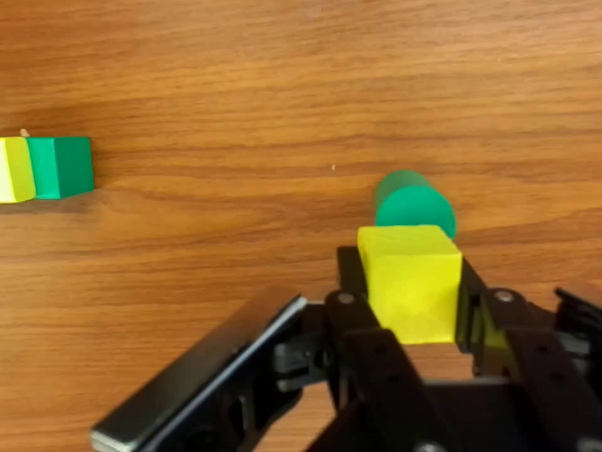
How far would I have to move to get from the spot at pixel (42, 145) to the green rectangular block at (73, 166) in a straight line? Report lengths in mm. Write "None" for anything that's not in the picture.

About 19mm.

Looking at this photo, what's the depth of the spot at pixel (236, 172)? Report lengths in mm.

About 244mm.

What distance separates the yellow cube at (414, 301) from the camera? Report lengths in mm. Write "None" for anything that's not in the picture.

About 145mm.

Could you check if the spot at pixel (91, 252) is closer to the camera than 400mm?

Yep.

